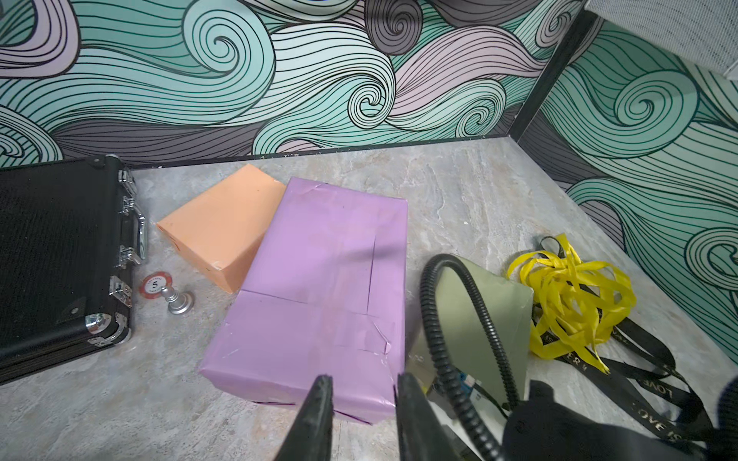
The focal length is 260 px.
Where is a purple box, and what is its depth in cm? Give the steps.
Position in the image: (316, 314)
Endpoints: (243, 283), (404, 315)
Size in the image = √((404 − 243)² + (315 − 283)²) = 164 px
Physical size ≈ 16.1 cm
Distance from the camera = focal length × physical size / size in the image = 260 × 16.1 / 164 = 25.5 cm
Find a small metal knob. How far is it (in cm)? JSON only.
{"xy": [180, 301], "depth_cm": 34.4}
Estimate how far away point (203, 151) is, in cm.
55.4
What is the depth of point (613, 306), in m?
0.435
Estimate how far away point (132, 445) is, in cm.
27.1
